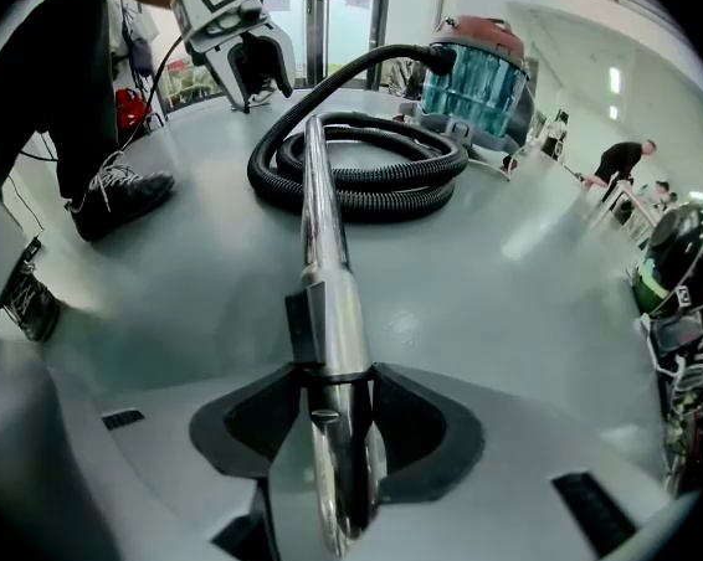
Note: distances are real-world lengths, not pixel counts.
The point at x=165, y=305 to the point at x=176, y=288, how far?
1.0 inches
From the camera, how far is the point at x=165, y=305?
6.1 inches
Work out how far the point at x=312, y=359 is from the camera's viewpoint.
4.1 inches
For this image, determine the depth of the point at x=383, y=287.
7.9 inches
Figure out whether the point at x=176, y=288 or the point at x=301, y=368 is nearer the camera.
the point at x=301, y=368
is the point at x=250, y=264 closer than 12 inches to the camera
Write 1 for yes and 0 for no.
1
